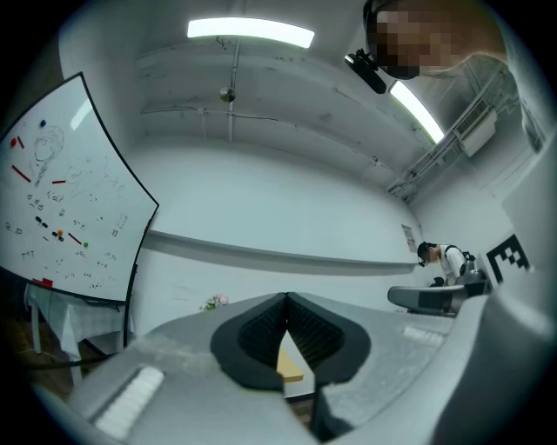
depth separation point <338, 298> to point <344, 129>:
0.36 m
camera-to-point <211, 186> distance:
1.23 m
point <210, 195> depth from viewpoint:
1.18 m
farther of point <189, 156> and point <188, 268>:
point <189, 156>
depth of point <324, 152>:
1.80 m
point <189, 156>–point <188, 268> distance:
1.33 m
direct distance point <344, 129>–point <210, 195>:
1.98 m
